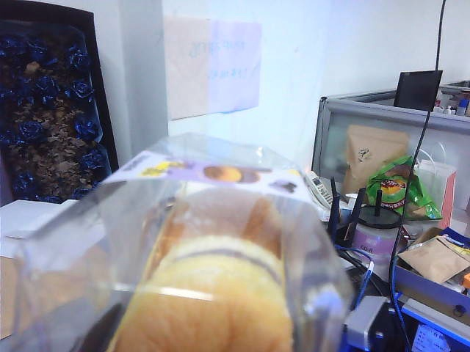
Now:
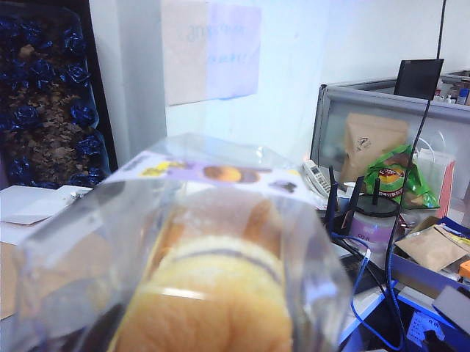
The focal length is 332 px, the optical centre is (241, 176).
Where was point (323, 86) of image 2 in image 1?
[323, 98]
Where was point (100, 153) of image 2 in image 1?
[103, 167]
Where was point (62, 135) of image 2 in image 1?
[66, 149]
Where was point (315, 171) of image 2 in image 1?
[317, 183]
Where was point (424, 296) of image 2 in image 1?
[428, 308]
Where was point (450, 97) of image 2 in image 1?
[450, 108]
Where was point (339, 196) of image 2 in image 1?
[341, 207]
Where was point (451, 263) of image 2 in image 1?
[455, 275]
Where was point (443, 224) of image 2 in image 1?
[445, 235]
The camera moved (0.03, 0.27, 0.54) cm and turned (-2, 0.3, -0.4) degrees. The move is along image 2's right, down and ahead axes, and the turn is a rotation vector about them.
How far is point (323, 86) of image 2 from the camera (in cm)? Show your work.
Match in image 1: (323, 98)
Lens distortion: small
With the camera's turn undone = (323, 98) rotated by (2, -0.3, 0.4) degrees = (322, 86)
Parallax in x = 322 - 323 = -1 px, too small to triangulate
Estimated depth ≈ 133.3 cm
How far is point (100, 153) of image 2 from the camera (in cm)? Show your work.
Match in image 1: (103, 167)
Lens distortion: small
With the camera's turn undone = (103, 167) rotated by (2, -0.3, 0.4) degrees = (101, 154)
Parallax in x = 101 - 100 = 1 px, too small to triangulate
Estimated depth ≈ 72.1 cm
